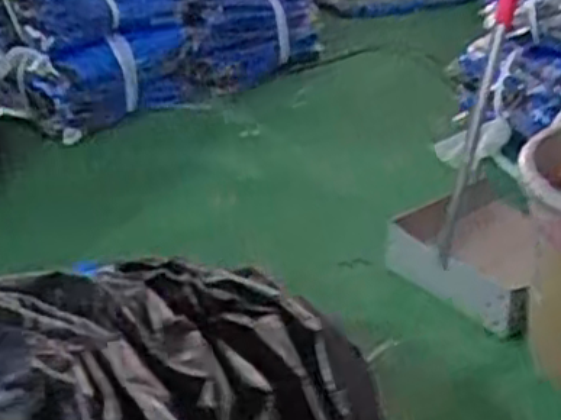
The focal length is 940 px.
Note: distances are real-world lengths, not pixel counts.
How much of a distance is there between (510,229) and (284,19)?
3.481ft

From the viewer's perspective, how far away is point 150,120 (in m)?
2.012

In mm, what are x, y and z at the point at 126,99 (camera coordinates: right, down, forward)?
(-321, -232, 2017)

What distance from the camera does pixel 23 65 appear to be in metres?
1.868

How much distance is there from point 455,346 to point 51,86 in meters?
0.999

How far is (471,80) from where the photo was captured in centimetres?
199.8

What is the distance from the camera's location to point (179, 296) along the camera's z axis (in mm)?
1002

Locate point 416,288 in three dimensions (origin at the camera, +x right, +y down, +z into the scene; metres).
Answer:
(0.201, 0.116, 1.374)

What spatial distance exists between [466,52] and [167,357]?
1.271 meters

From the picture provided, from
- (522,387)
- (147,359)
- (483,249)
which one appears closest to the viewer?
(147,359)

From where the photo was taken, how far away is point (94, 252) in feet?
5.805

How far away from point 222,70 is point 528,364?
1.153 m

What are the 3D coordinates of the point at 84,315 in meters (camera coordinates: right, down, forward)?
(-0.199, 0.108, 0.974)

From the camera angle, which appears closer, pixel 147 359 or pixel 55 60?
pixel 147 359

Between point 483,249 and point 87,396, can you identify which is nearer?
point 87,396

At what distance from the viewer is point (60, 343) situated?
915 mm

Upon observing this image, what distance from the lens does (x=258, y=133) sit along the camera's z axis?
1.964m

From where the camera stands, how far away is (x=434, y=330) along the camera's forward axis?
1326mm

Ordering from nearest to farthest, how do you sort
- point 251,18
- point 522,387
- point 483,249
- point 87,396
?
1. point 87,396
2. point 522,387
3. point 483,249
4. point 251,18

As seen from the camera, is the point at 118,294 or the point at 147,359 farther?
the point at 118,294

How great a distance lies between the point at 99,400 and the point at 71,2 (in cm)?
117.6

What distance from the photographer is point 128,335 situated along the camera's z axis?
0.905 metres

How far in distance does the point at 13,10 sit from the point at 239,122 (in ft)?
1.668
